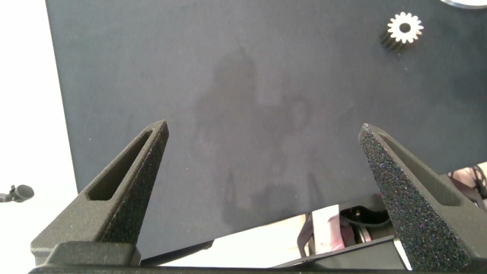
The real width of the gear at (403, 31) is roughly 4.0 cm.
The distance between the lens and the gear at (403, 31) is 32.3 cm.
